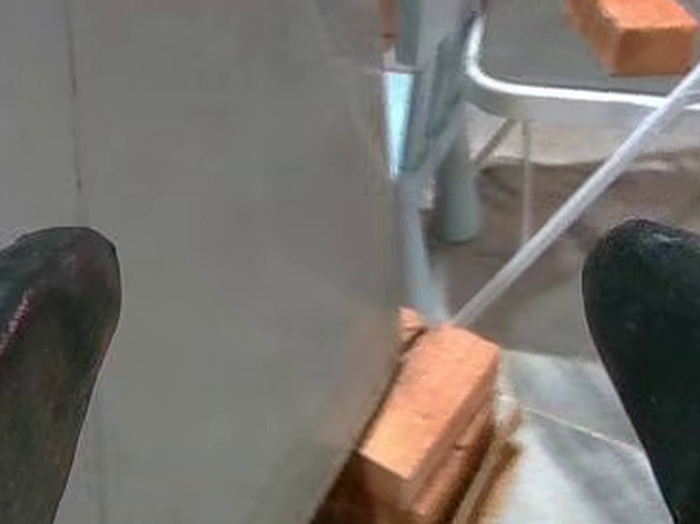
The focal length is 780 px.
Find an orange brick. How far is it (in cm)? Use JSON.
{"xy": [639, 31], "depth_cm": 87.4}
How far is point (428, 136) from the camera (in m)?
1.011
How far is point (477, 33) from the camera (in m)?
1.009
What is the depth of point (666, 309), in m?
0.082
